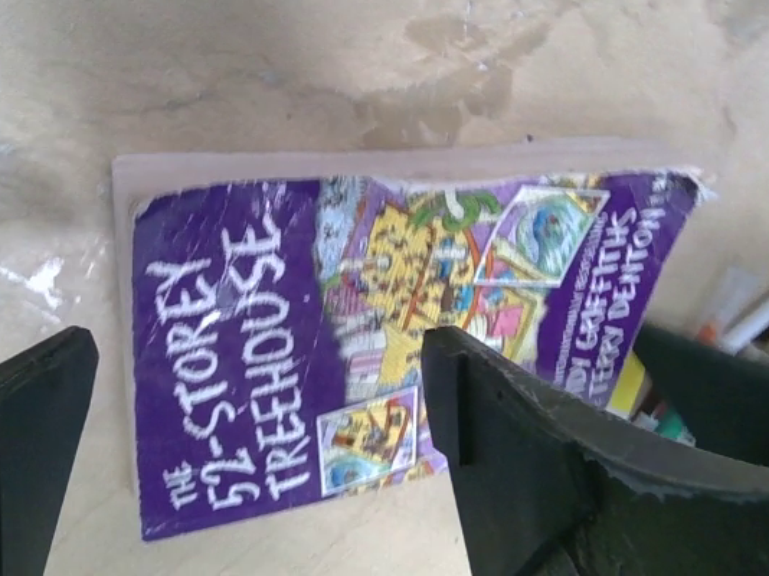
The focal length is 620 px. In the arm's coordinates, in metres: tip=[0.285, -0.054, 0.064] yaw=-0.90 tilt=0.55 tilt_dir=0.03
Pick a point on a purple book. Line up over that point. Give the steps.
Purple book: at (300, 274)
Spot straight below the gripper: (234, 287)
Error right in the image ≈ 0.020 m
Error up in the image ≈ 0.001 m
Image right, in the arm's axes = (cos(yaw), sin(yaw)) = (cos(-0.90), sin(-0.90)) = (0.622, -0.783)
Image up, in the arm's axes = (-sin(yaw), cos(yaw)) = (0.783, 0.622)
Move = error right × image right + error up × image up = 0.020 × (0.622, -0.783) + 0.001 × (0.783, 0.622) = (0.013, -0.015) m
Target = tip + move = (0.285, -0.054) + (0.013, -0.015) = (0.298, -0.069) m
Length of the move = √(0.013² + (-0.015)²) = 0.01985 m
Lined up to begin with (within 0.02 m)? 0.01985 < 0.02, so yes
